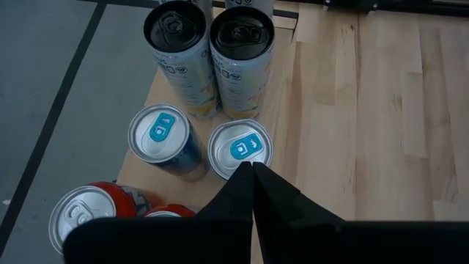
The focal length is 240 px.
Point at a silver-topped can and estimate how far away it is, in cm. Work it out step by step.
Location: (165, 143)
Endpoints: (159, 167), (184, 115)
Size in pixels = sqrt((184 - 159)^2 + (167 - 115)^2) = 58 px
Physical size: about 4.8 cm
Distance from the camera = focal length * physical size / size in pixels = 240 * 4.8 / 58 = 19.9 cm
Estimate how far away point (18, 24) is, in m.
1.673
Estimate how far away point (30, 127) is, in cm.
142.5
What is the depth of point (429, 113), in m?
0.486
